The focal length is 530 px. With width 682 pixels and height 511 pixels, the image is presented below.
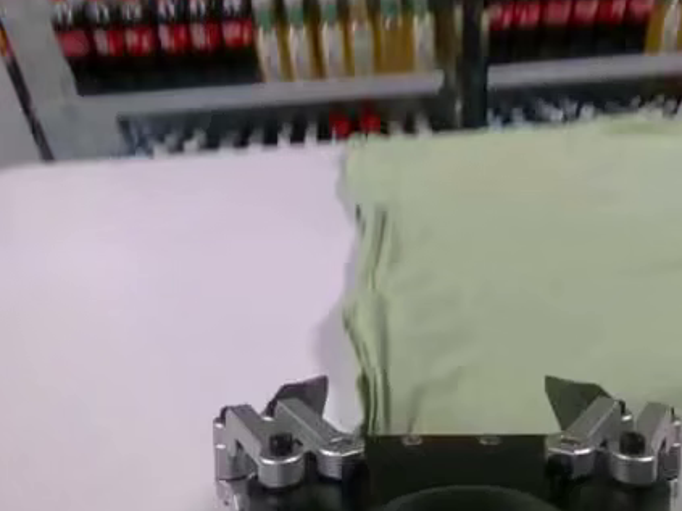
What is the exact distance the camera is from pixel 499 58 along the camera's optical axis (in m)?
1.18

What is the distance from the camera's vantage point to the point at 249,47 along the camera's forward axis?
3.985ft

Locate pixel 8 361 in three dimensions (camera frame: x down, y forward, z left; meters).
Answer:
(0.065, 0.348, 0.200)

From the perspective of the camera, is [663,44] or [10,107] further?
[10,107]

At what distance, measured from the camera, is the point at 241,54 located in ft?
4.03

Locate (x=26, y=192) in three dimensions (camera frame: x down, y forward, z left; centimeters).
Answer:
(-5.9, 53.8, 29.3)

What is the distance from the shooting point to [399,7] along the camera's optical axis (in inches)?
46.04

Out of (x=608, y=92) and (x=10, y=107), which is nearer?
(x=608, y=92)

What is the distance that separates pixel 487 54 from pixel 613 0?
0.31 metres

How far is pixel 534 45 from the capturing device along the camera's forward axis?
46.24 inches

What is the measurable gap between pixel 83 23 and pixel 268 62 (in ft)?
1.28

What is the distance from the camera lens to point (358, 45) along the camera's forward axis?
1.21 metres

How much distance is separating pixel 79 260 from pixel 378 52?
96.6cm

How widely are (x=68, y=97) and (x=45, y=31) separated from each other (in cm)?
13.9

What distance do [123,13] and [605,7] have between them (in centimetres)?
105.2

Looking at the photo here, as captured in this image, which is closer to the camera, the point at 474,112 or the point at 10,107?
the point at 474,112

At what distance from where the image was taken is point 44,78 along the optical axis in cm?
127.4

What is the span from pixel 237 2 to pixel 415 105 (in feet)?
1.51

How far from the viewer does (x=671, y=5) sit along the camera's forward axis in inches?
44.63

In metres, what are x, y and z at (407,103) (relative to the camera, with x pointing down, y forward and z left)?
(-0.377, 1.319, -0.168)

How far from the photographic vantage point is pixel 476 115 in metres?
1.25
